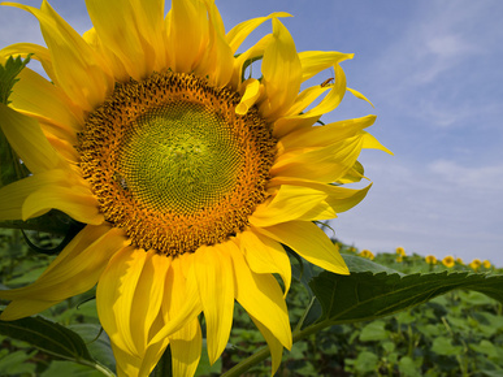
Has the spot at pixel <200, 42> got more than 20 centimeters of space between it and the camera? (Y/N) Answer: Y.
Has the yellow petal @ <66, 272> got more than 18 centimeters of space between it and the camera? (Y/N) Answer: Y.
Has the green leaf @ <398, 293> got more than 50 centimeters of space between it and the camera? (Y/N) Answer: N.
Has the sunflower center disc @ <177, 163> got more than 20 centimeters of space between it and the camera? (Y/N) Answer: Y.
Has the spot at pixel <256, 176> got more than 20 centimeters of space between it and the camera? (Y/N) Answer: Y.
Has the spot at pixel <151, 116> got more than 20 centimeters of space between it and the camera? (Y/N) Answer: Y.
